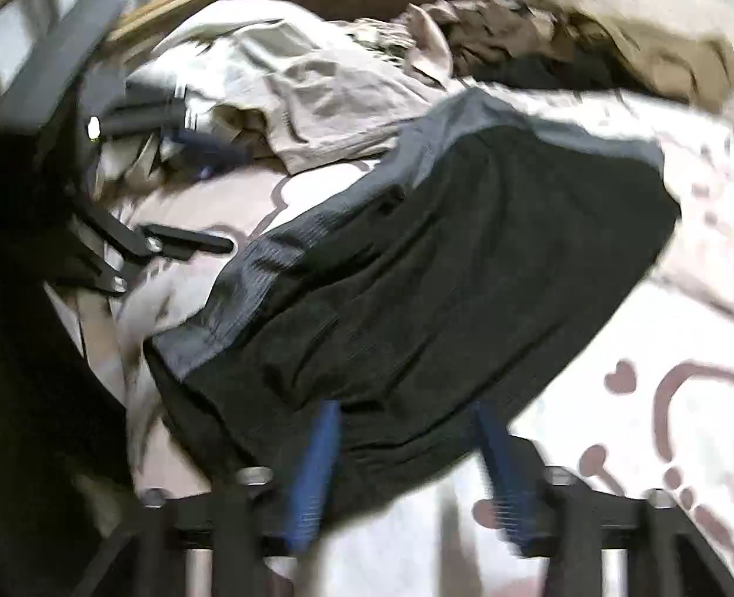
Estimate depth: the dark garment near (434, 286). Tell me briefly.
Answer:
20.9 cm, roughly.
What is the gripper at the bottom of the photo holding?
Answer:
It isn't holding anything; its two blue-tipped fingers are apart.
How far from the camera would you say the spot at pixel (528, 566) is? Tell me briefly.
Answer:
Looks like 10.5 cm.
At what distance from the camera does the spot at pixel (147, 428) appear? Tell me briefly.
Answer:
Looks like 20.0 cm.
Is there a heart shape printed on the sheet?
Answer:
Yes, there is a small heart printed on the light sheet.
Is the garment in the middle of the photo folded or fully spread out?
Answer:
It is loosely folded over, with wrinkles across it.
